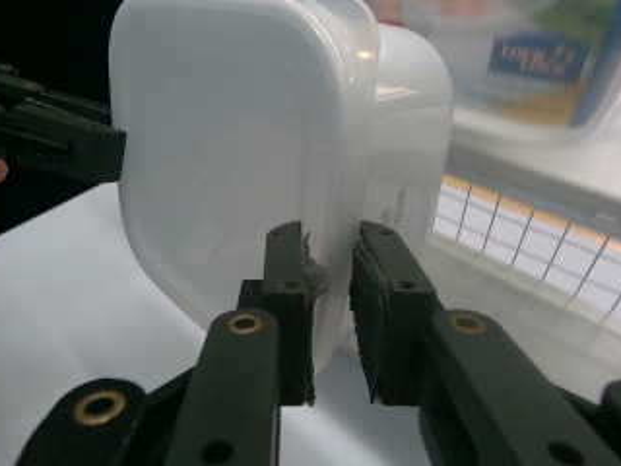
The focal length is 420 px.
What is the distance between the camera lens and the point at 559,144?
0.160 metres

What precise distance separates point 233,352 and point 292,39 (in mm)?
72

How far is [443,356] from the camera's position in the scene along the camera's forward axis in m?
0.066

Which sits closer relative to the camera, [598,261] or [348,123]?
[348,123]

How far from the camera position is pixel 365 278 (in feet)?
0.296

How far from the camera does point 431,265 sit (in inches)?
14.70

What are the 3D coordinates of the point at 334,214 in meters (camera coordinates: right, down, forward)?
(0.006, -0.005, 0.105)

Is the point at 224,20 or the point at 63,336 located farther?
the point at 63,336

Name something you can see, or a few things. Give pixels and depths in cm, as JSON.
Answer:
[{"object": "container", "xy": [241, 146], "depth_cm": 13.8}]

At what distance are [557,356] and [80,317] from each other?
386mm

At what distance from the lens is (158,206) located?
0.607 feet

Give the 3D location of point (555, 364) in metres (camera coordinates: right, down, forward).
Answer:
(0.170, 0.091, 0.298)

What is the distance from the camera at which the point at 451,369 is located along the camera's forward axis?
63 millimetres

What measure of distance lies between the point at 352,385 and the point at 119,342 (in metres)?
0.196

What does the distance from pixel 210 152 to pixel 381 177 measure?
66 millimetres

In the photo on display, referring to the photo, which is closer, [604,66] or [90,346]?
[604,66]

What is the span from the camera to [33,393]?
31.6 cm

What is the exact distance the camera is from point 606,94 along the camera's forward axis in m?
0.154
